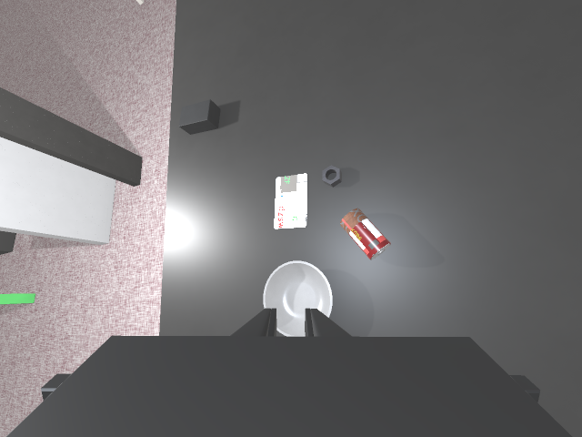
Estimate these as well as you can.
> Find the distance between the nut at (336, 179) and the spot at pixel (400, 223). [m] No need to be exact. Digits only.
0.11
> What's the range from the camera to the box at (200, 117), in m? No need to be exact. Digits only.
0.50
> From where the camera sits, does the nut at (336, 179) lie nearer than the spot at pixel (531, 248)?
Nope.
